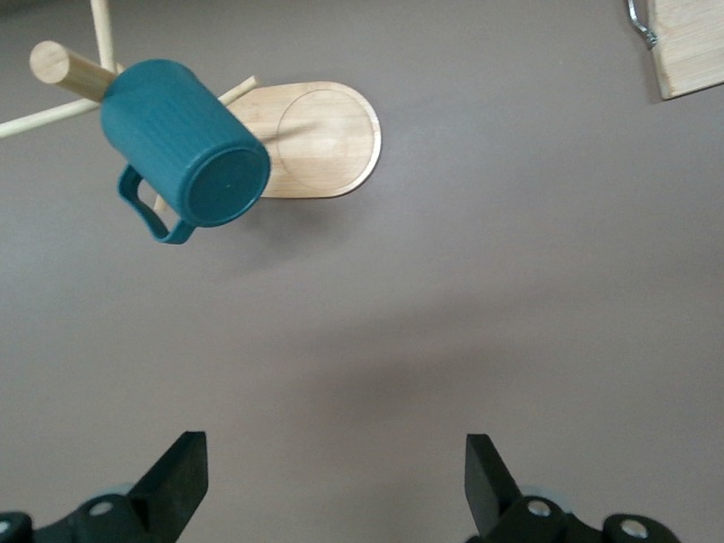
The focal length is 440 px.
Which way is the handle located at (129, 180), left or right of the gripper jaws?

left

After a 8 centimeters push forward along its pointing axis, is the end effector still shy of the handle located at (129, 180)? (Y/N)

Y

